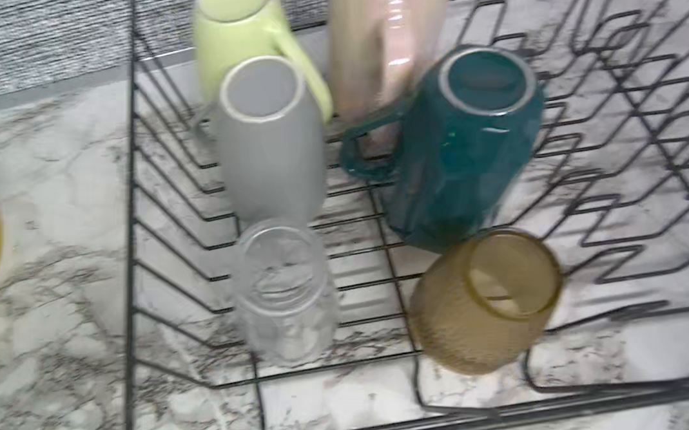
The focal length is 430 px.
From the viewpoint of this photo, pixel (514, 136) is 24.1 centimeters away.
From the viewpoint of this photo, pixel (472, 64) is 25.8 centimeters away.
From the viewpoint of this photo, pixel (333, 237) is 35.5 centimeters away.
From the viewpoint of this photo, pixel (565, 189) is 39.0 centimeters away.
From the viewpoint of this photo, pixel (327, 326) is 27.2 centimeters away.
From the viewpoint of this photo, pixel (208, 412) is 28.5 centimeters away.
